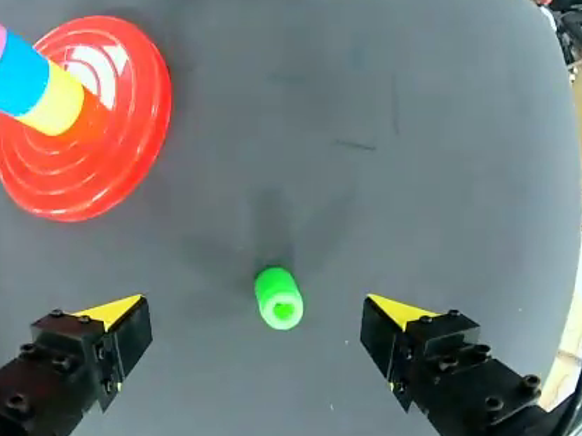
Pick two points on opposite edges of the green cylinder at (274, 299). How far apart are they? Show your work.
Actual size ≈ 2.4 cm
Endpoints: (259, 303), (300, 293)
Size in pixels = √((300 - 259)² + (303 - 293)²) = 42 px
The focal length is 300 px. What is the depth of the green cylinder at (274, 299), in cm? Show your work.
Depth = focal length × actual size / size in pixels = 300 × 2.4 / 42 = 17.1 cm
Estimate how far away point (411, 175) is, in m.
0.22
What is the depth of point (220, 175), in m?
0.21
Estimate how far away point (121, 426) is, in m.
0.19
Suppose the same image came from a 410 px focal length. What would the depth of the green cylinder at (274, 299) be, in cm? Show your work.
Depth = focal length × actual size / size in pixels = 410 × 2.4 / 42 = 23.4 cm
